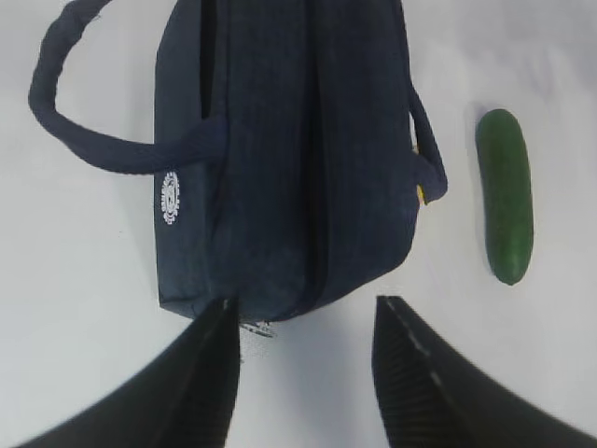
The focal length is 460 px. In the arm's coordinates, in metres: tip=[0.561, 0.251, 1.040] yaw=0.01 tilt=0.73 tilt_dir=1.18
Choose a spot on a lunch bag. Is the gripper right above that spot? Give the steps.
Lunch bag: pixel (280, 140)
Going straight down, the gripper lands at: (191, 339)
Gap right in the picture ≈ 0.009 m
Gap up in the picture ≈ 0.082 m
Picture right, in the arm's axes = (cos(yaw), sin(yaw)) = (cos(0.01), sin(0.01)) = (1.000, 0.010)
Picture up, in the arm's axes = (-sin(yaw), cos(yaw)) = (-0.010, 1.000)
Move = gap right × picture right + gap up × picture up = 0.009 × (1.000, 0.010) + 0.082 × (-0.010, 1.000) = (0.008, 0.082) m
New position = tip + move = (0.561, 0.251) + (0.008, 0.082) = (0.569, 0.333) m
Length of the move = √(0.008² + 0.082²) = 0.082 m
Lined up (within 0.02 m)? 0.082 ≥ 0.02, so no
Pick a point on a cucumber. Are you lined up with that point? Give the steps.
Cucumber: pixel (506, 207)
Going straight down, the gripper lands at: (191, 339)
Gap right in the picture ≈ 0.270 m
Gap up in the picture ≈ 0.121 m
Picture right, in the arm's axes = (cos(yaw), sin(yaw)) = (cos(0.01), sin(0.01)) = (1.000, 0.010)
Picture up, in the arm's axes = (-sin(yaw), cos(yaw)) = (-0.010, 1.000)
Move = gap right × picture right + gap up × picture up = 0.270 × (1.000, 0.010) + 0.121 × (-0.010, 1.000) = (0.269, 0.124) m
New position = tip + move = (0.561, 0.251) + (0.269, 0.124) = (0.830, 0.375) m
Length of the move = √(0.269² + 0.124²) = 0.296 m
Lined up (within 0.02 m)? 0.296 ≥ 0.02, so no
